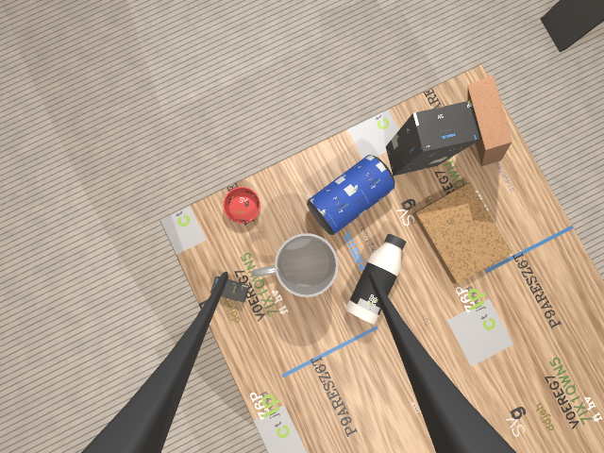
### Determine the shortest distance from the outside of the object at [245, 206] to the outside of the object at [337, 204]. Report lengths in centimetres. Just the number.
7.2

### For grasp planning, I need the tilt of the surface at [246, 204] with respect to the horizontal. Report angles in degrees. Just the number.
0

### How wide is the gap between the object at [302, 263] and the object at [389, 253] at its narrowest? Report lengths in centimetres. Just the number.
4.3

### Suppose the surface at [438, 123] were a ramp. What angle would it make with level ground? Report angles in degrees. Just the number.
0

